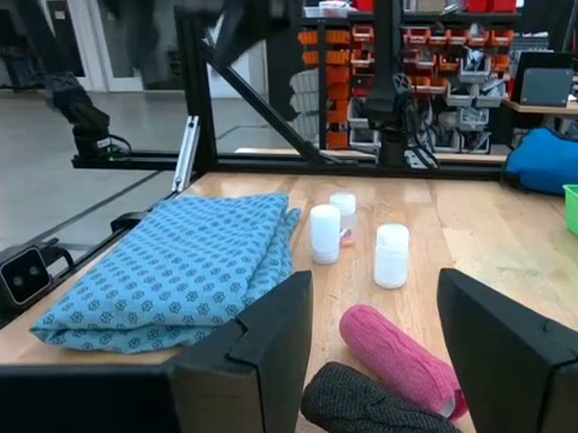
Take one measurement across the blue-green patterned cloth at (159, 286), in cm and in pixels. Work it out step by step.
Actual span: about 26.4 cm
Opposite edges: (75, 348), (284, 196)
Span in the image = sqrt((284 - 75)^2 + (348 - 196)^2) = 258 px
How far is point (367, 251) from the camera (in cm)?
47.3
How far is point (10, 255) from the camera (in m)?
0.348
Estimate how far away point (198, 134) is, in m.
0.718
